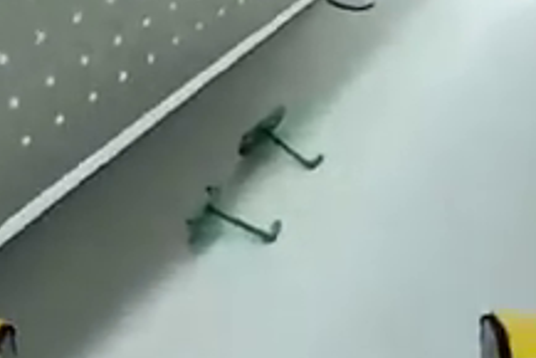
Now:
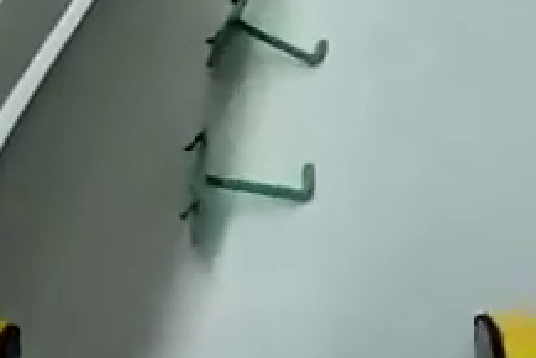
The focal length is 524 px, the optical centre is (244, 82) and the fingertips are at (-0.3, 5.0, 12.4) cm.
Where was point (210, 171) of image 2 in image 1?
[216, 207]
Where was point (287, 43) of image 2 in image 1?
[297, 152]
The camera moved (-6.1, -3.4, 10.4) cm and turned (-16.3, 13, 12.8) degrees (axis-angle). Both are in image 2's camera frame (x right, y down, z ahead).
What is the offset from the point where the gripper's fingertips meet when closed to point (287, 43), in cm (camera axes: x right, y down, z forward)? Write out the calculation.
Same point in image 1: (297, 152)
Lens distortion: small
With the camera's turn undone = (297, 152) rotated by (16.3, -13, -12.8) degrees = (175, 2)
Parallax in x = 175 − 287 = -112 px
Pixels from centre = 175 − 244 = -69 px
Depth = (focal length × move right − pixels from centre × move ahead) ÷ parallax = (524 × (-6.1) − (-69) × 10.4) ÷ (-112) = (-3196.4 − (-717.6)) ÷ (-112) = -2478.8 ÷ (-112) = 22.1 cm
Right of the camera = (x − centre x) × depth ÷ focal length = (287 − 244) × 22.1 ÷ 524 = 1.8 cm
Down from the camera = (y − centre y) × depth ÷ focal length = (43 − 82) × 22.1 ÷ 524 = -1.6 cm
Offset = (right, down, depth) − fingertips = (1.8, -1.6, 22.1) − (-0.3, 5.0, 12.4) = (2.1, -6.6, 9.7) cm
Would closing now pinch that exact spot? no
